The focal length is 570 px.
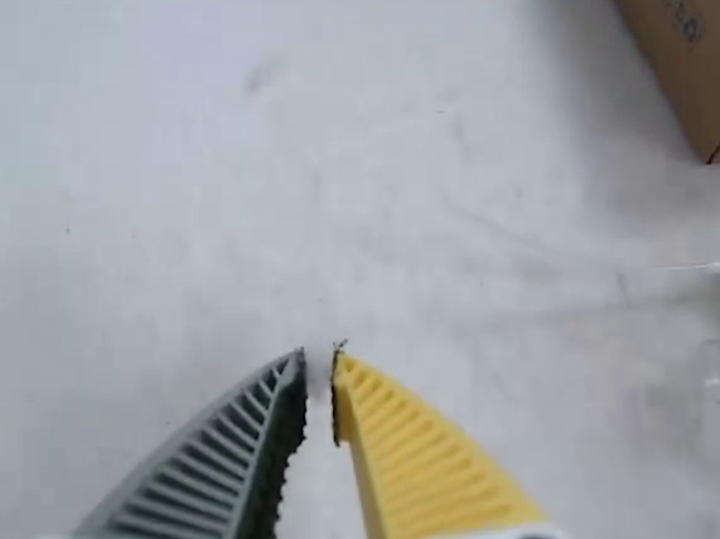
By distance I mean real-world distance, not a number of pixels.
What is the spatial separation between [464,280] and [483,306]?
11 millimetres

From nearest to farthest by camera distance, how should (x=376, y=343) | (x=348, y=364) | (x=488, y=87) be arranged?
(x=348, y=364), (x=376, y=343), (x=488, y=87)

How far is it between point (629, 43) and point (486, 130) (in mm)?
74

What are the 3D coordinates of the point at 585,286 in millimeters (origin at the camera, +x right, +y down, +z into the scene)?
(73, 6, 187)

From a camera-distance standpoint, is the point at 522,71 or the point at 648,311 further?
the point at 522,71

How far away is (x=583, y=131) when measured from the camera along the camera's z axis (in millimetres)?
218

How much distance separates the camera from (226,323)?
0.187 meters

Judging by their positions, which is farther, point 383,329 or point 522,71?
point 522,71

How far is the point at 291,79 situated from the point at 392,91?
0.141ft

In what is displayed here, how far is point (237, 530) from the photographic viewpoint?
0.266 ft

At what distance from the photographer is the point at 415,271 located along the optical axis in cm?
19.3

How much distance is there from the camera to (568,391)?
0.171 meters

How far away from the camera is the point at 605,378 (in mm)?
173

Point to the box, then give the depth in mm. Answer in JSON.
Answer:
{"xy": [684, 28], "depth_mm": 197}

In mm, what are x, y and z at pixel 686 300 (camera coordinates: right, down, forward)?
(103, 10, 183)

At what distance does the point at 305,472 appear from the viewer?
16.4 centimetres

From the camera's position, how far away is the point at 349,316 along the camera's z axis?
18.6 cm

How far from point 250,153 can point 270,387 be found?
0.125m
